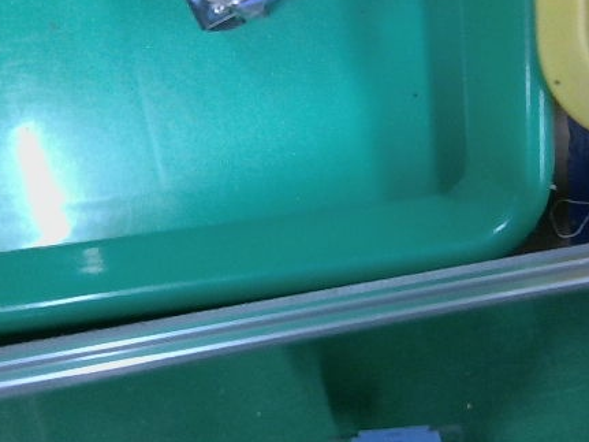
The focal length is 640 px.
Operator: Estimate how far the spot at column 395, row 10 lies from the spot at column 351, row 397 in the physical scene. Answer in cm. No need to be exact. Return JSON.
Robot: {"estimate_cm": 12}
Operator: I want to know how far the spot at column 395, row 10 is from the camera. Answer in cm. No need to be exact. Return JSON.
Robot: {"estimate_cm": 21}
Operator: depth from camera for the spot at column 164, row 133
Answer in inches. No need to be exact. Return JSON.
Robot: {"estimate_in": 8}
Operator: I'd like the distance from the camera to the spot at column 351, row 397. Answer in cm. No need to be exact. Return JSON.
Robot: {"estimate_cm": 17}
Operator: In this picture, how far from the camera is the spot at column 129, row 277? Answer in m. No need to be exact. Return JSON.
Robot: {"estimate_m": 0.21}
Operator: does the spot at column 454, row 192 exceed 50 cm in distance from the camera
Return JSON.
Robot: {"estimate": false}
